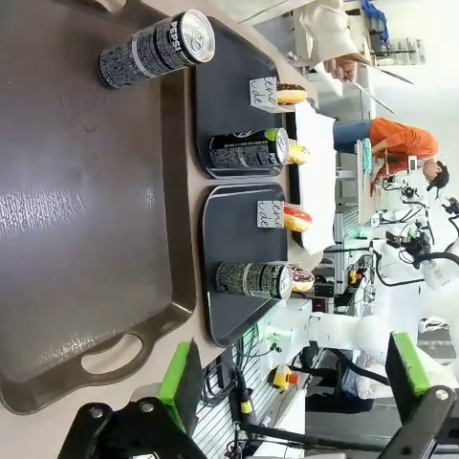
how long the small can at x=251, y=279 is? Give it in m. Leave out the unit.
0.118

How wide should I open the fingers to get around the small can at x=251, y=279? Give it in m. Leave out the unit.
0.048

Give me the depth of the small can at x=251, y=279. Give it in m. Leave out the unit.
0.503

